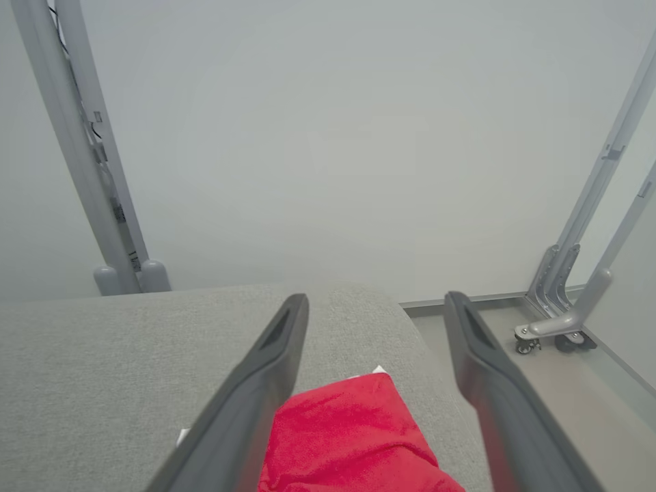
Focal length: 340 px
Please give distance of pixel column 28, row 420 from the garment at column 351, row 430. Give it in centimetres. Reply in plain English.
It comes to 23.1 centimeters.
Please verify whether the lens is less than 10 centimeters from the garment at column 351, row 430.
no
What's the camera's distance to pixel column 495, row 62, in centimetres? Reply in plain English.
It's roughly 58.2 centimeters from the lens.
Say which is more distant from the camera: pixel column 413, row 461 or pixel column 102, row 443. Reply in plain English.
Pixel column 102, row 443, it's more distant.
